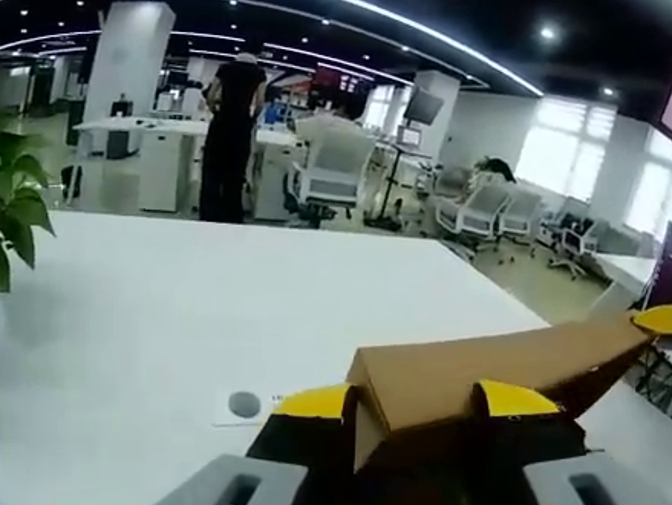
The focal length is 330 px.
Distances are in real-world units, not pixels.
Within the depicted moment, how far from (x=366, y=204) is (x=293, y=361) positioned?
3.735 m

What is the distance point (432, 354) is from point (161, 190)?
303.3cm

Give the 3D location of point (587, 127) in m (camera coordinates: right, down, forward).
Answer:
(3.755, -1.968, 3.584)

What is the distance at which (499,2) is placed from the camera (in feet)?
7.861

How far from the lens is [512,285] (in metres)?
2.794

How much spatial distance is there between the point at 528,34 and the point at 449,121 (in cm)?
323.9

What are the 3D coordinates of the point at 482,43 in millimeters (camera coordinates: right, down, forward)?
(1935, -3029, 3568)

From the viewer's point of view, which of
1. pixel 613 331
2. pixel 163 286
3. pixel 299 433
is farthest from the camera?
pixel 163 286

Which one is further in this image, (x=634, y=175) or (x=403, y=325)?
(x=634, y=175)

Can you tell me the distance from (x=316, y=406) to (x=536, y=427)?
6.6 cm

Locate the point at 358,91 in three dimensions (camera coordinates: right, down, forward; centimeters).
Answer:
(16.9, -162.3, 298.1)

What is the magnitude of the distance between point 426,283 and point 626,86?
4558mm

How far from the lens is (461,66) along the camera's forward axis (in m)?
4.802

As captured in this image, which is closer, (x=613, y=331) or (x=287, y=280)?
(x=613, y=331)

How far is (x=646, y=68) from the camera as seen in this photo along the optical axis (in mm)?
1897

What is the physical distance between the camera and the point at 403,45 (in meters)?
4.639

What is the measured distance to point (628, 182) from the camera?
301.3 centimetres

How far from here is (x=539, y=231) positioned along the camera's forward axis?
3.870m

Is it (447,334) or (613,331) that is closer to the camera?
(613,331)

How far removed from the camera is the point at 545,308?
8.003 feet

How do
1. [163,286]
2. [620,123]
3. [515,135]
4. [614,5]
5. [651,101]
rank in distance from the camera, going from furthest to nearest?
[515,135] → [620,123] → [651,101] → [614,5] → [163,286]

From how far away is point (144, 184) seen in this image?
2523 millimetres

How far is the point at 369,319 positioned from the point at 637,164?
4.804 metres
